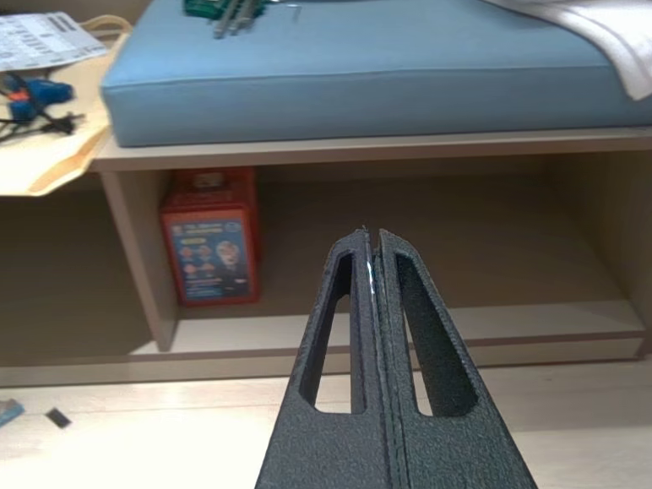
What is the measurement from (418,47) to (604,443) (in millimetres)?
633

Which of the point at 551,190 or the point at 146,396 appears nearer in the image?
the point at 146,396

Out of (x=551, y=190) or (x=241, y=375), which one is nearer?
(x=241, y=375)

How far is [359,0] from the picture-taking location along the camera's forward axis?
0.787m

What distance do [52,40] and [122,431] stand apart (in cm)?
64.1

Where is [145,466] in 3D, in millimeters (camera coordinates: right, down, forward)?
(-265, 327, 789)

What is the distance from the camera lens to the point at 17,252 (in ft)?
3.494

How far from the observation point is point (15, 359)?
865mm

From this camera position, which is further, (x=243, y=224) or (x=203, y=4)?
(x=243, y=224)

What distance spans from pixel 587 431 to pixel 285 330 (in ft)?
1.627

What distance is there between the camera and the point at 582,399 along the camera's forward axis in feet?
2.851

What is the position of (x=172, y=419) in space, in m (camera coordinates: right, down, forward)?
(-0.241, 0.276, 0.851)

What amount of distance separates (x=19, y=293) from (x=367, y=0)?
772 mm

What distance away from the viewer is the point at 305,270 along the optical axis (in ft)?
3.317

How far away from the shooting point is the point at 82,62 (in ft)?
2.904

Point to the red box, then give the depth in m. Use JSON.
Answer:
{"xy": [212, 241], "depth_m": 0.870}

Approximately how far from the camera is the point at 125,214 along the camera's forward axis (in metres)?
0.706

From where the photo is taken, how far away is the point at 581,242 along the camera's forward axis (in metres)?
1.054
